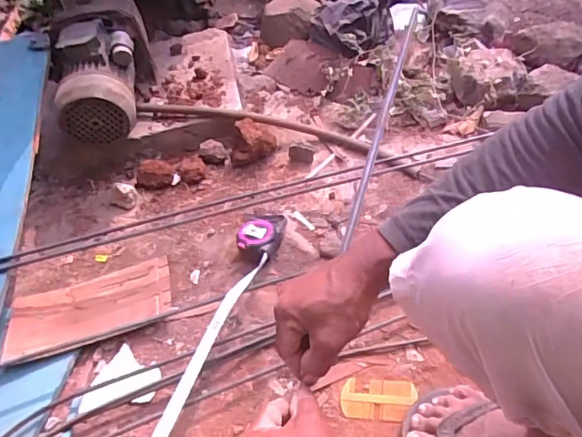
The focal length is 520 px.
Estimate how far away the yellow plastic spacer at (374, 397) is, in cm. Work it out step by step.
Endpoints: (339, 394), (417, 399)
Real span ≈ 10.8 cm
Span in the image = sqrt((417 - 339)^2 + (399 - 394)^2) = 78 px
Depth = focal length * real span / span in the image = 520 * 10.8 / 78 = 72.0 cm
